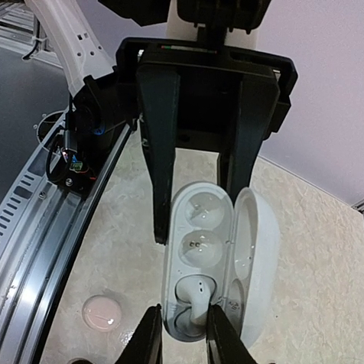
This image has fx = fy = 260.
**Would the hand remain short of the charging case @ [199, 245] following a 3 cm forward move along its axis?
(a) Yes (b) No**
(b)

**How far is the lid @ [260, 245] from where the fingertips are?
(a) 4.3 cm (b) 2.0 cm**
(a)

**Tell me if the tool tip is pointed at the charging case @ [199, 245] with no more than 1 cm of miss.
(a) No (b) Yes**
(a)

